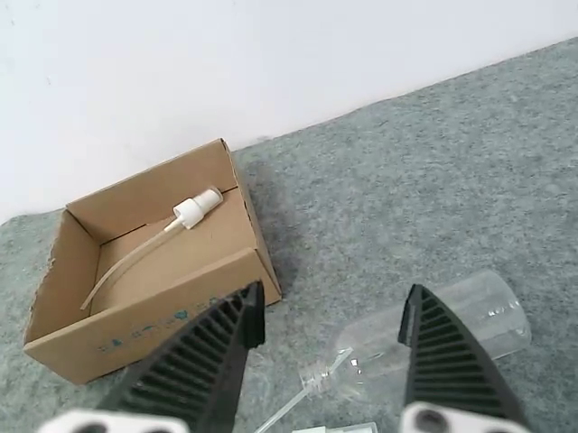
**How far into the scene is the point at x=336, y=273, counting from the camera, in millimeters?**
Somewhere near 275 mm.

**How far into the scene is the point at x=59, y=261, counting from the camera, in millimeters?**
Somewhere near 330 mm.

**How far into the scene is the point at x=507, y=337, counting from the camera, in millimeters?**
Somewhere near 212 mm.

